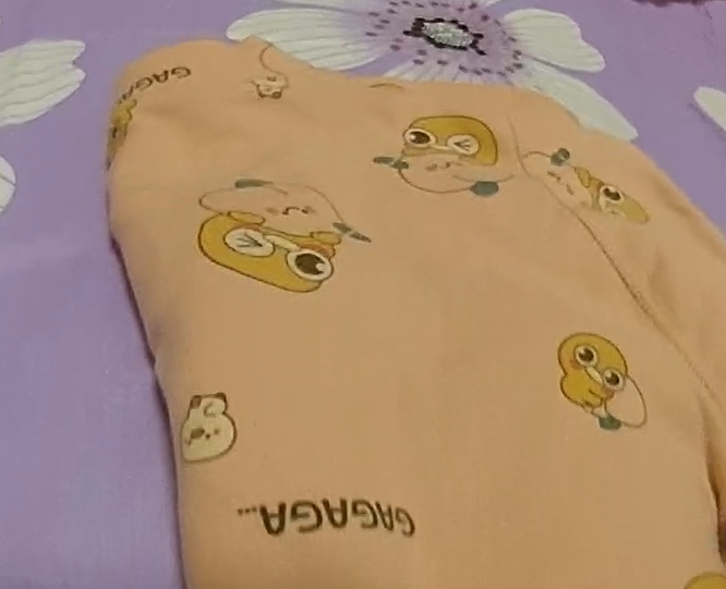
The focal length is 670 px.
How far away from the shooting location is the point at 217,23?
325mm

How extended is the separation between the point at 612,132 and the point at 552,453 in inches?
10.29

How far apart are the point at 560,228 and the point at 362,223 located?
0.209ft

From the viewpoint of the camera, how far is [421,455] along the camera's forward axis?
0.431 ft

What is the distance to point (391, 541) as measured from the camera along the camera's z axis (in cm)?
11.5

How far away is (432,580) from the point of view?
114 millimetres

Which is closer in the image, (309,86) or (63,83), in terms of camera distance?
(309,86)

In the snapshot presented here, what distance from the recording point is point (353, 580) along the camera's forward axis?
108 millimetres

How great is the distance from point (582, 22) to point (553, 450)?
0.405 meters

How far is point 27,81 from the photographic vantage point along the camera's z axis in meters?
0.254

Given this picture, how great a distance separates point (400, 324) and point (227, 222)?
4.9 cm

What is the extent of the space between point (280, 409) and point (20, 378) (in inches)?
2.89

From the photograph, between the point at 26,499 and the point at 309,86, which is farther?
the point at 309,86

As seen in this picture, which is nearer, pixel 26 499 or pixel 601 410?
pixel 26 499

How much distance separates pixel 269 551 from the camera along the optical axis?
0.109 metres

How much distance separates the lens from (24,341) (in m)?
0.160

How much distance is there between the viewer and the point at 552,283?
179mm

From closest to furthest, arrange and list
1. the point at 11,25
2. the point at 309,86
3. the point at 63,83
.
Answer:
1. the point at 309,86
2. the point at 63,83
3. the point at 11,25

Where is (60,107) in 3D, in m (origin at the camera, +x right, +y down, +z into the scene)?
(-0.115, -0.081, 0.242)

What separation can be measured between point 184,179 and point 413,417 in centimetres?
9.3

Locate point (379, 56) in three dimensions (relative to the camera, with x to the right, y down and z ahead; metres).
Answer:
(0.010, -0.125, 0.336)

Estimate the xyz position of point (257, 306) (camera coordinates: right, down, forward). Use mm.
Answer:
(-22, 2, 144)

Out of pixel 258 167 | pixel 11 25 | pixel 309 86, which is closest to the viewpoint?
pixel 258 167
